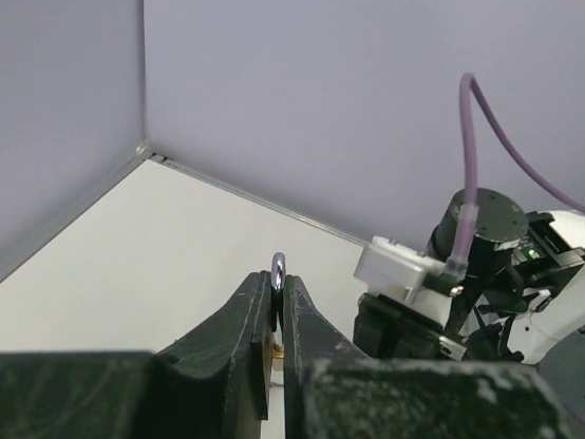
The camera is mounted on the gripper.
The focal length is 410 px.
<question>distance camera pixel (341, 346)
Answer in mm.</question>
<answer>80 mm</answer>
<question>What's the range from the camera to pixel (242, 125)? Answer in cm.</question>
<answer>86.5 cm</answer>
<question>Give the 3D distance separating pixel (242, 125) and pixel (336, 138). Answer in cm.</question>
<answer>20.0 cm</answer>
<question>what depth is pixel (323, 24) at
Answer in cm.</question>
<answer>69.4 cm</answer>
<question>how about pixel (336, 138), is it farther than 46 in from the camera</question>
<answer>no</answer>
